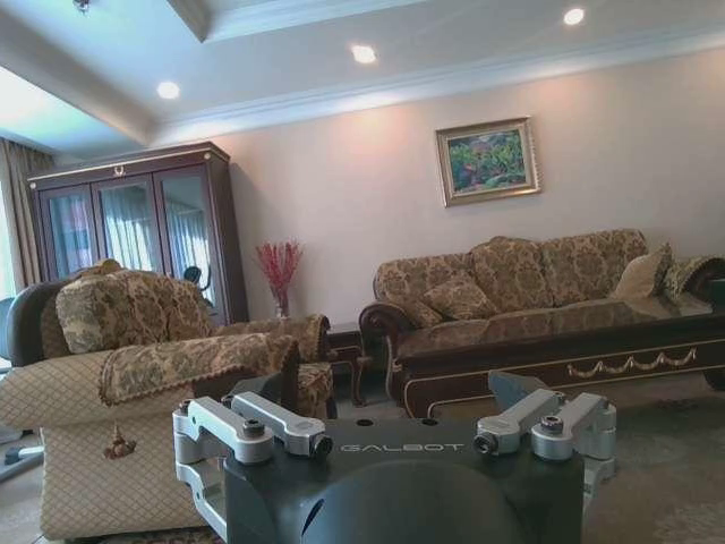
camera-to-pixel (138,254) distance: 3.5 m
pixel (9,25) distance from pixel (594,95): 4.1 m
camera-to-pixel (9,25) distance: 2.5 m
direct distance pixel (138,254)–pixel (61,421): 2.3 m
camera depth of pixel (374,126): 3.8 m
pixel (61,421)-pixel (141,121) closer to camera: pixel (61,421)
